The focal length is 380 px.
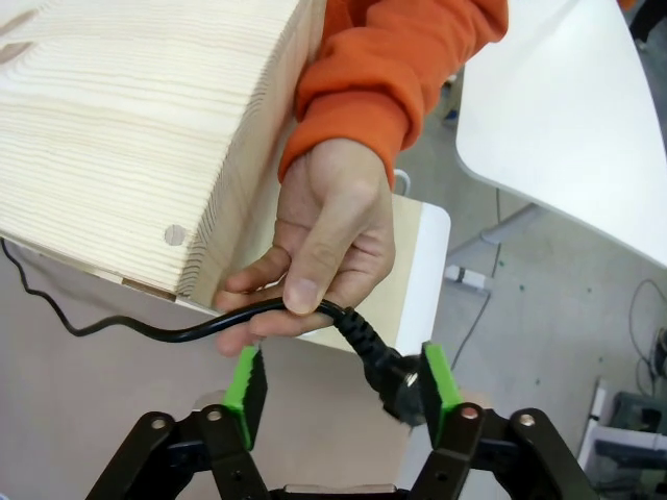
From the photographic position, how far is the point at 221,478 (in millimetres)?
73

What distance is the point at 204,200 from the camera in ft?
0.432

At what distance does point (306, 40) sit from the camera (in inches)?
7.99

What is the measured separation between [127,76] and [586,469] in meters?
2.048

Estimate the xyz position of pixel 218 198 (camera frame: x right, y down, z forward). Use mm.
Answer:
(-48, -24, 144)

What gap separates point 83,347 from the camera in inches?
15.96

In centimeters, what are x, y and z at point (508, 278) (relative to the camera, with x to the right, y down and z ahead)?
(71.4, 8.6, 148.3)

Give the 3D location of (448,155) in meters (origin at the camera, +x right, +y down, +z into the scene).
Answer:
(0.488, -0.454, 1.587)

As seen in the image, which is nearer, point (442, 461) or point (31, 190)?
point (442, 461)

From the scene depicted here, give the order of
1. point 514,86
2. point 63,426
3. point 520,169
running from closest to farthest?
point 63,426, point 520,169, point 514,86

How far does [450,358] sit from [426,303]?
1.060 metres

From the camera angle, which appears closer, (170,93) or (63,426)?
(170,93)

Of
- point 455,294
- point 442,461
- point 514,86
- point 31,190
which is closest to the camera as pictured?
point 442,461

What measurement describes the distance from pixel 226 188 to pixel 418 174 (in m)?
1.481

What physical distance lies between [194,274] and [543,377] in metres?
1.655

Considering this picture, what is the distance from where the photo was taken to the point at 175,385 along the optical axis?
415 mm

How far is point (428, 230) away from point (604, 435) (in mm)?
1563

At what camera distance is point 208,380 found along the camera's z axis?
42.3 cm

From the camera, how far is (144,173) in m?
0.131

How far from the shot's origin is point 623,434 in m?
1.138

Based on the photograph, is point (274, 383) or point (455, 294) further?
point (455, 294)

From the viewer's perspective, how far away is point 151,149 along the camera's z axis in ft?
0.437

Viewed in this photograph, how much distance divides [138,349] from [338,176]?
37.3 centimetres
